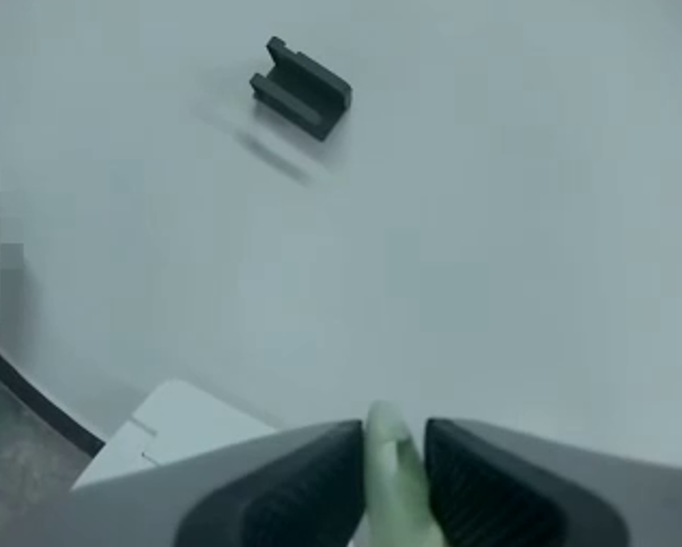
Q: How far back from the lens is the spot at pixel 530,134? Measure in centimetres. Just the number.
A: 59.2
Q: How far back from the lens is the spot at pixel 586,31? Measure in centimetres. Just the number.
A: 53.0
Q: How far back from the lens is the spot at pixel 207,177? Measure in centimetres. Just the number.
A: 63.5
Q: How far back from the lens is the spot at pixel 285,212? Measure in centimetres. Just the number.
A: 64.5
Q: How far back from the lens is the spot at pixel 478,345? Measure in centimetres. Just the number.
A: 68.6
